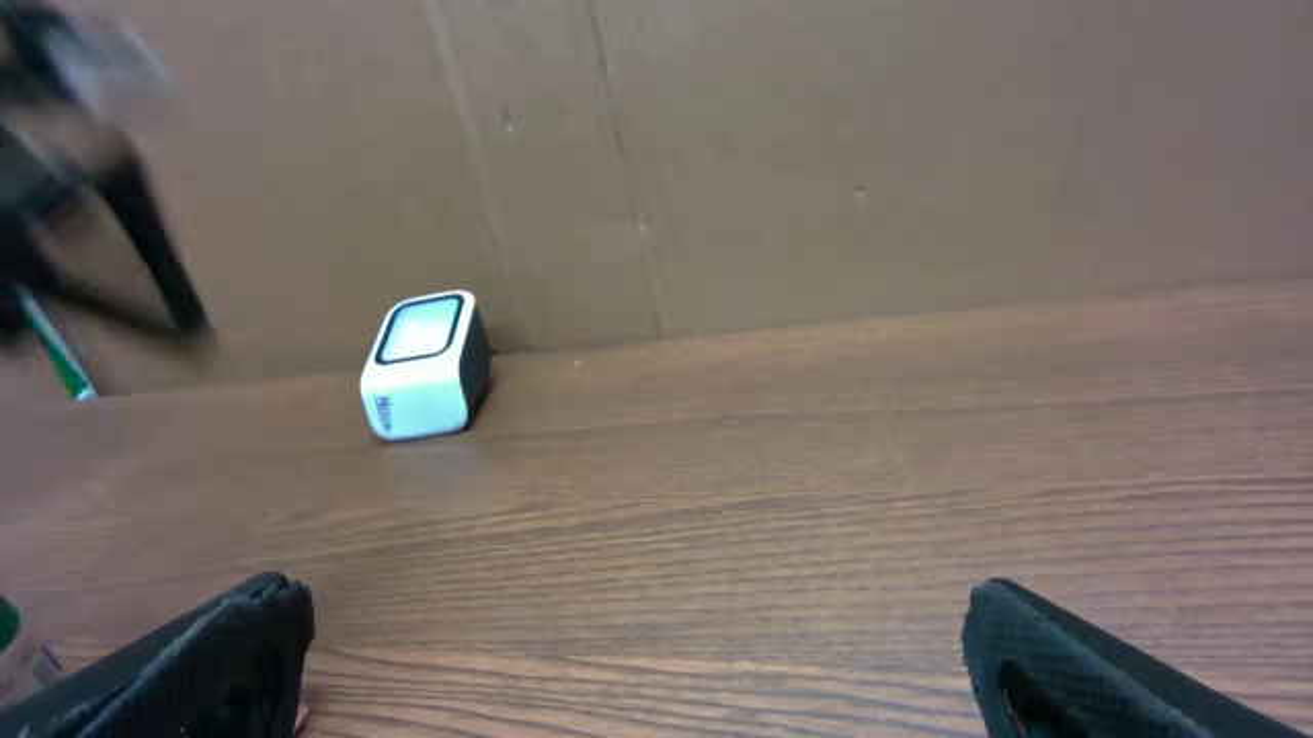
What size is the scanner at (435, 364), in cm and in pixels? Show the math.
Actual span ≈ 11.7 cm
Edge pixels: (359, 378), (490, 355)
Span in pixels = sqrt((490 - 359)^2 + (378 - 355)^2) = 133 px
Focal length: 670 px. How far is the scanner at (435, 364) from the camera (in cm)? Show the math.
Depth = focal length * actual span / span in pixels = 670 * 11.7 / 133 = 58.9 cm
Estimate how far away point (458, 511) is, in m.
0.46
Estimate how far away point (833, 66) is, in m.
0.52
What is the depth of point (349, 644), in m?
0.36
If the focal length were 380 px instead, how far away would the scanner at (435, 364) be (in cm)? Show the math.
Depth = focal length * actual span / span in pixels = 380 * 11.7 / 133 = 33.4 cm
